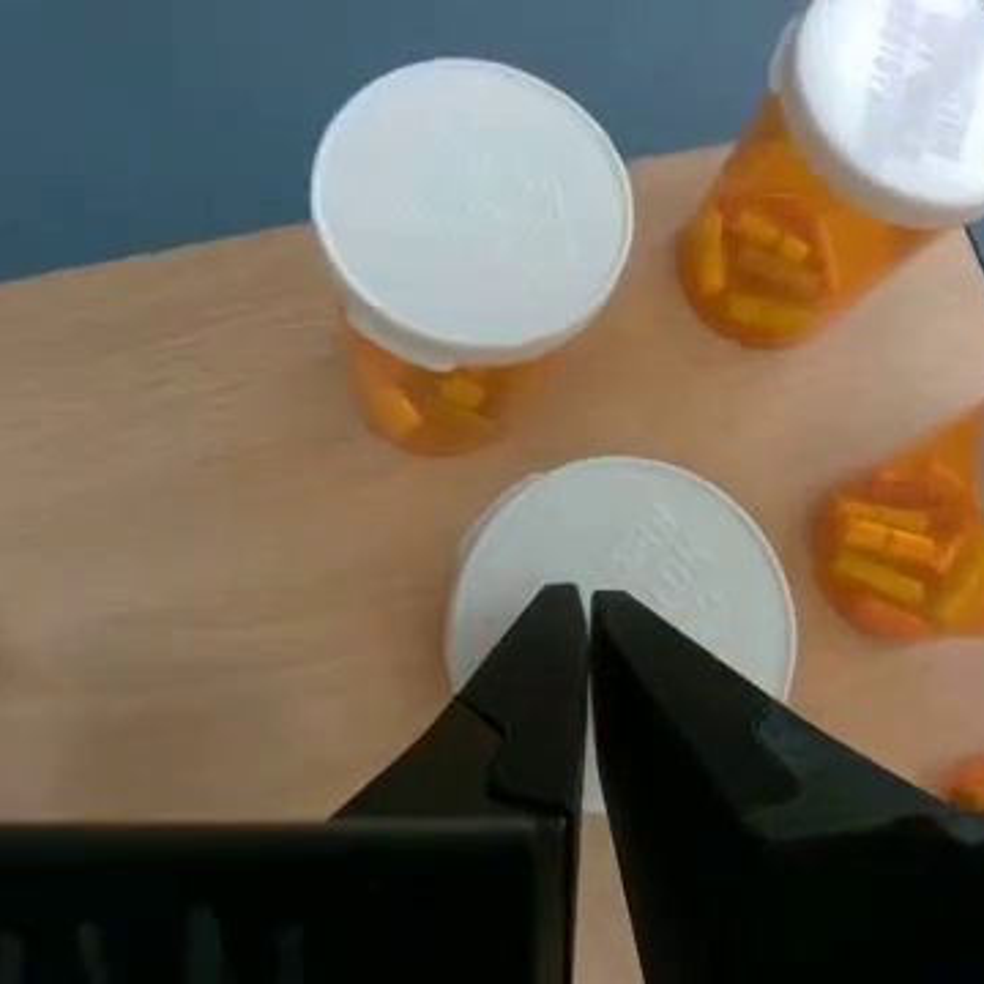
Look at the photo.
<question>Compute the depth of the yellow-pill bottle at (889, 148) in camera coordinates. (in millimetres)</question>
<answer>137</answer>
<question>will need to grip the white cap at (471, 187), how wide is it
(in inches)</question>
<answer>1.7</answer>
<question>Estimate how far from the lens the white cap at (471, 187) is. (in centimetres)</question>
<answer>12.3</answer>
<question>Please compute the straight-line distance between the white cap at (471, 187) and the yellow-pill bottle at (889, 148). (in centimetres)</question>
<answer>6.7</answer>
